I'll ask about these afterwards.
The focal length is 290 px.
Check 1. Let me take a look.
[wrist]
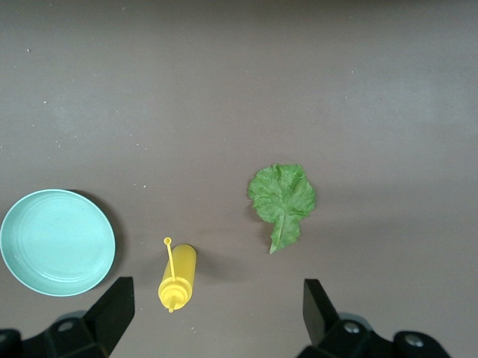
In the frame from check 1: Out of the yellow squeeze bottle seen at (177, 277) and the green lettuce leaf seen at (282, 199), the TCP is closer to the yellow squeeze bottle.
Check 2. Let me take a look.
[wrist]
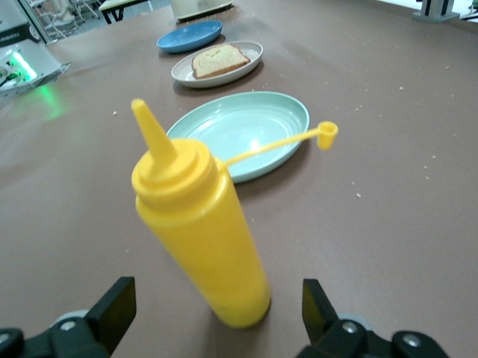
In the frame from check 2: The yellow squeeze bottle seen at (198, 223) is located 0.054 m from the end effector's fingertips.
